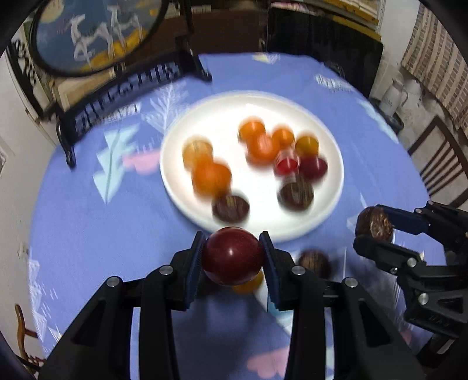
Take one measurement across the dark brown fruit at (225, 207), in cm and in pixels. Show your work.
Physical size ≈ 4.0 cm
Edge pixels: (212, 205), (248, 212)
Size in pixels = √((248 − 212)² + (212 − 205)²) = 37 px
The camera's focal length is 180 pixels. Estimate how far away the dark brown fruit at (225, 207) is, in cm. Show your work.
Depth = focal length × physical size / size in pixels = 180 × 4.0 / 37 = 19.5 cm
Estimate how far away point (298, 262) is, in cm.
17.8
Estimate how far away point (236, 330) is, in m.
0.15
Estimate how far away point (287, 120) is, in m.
0.28
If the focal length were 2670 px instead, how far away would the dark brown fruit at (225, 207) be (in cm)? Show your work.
Depth = focal length × physical size / size in pixels = 2670 × 4.0 / 37 = 288.6 cm
